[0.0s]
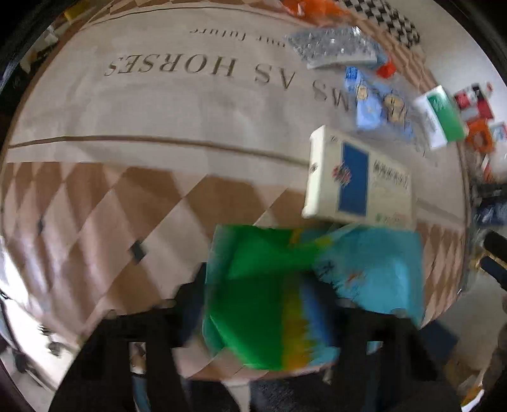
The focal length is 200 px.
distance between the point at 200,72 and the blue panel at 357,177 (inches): 6.2
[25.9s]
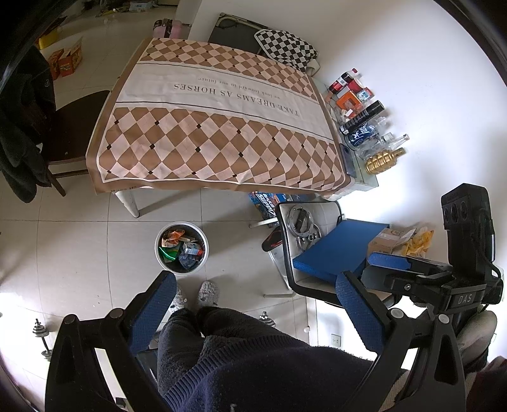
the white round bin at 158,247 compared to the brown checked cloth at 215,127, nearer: brown checked cloth
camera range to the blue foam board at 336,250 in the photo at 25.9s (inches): 30.6
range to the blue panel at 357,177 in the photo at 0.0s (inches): 5.3
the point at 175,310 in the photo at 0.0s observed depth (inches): 2.9
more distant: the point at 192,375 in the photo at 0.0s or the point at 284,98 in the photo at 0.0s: point at 284,98 in the photo at 0.0s
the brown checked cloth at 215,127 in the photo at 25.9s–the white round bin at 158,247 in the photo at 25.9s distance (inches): 22.3
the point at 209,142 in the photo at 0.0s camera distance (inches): 5.0
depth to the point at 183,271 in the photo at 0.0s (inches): 4.6
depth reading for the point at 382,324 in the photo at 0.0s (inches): 2.4
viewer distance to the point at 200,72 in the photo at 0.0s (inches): 5.0
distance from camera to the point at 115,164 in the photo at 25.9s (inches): 14.6
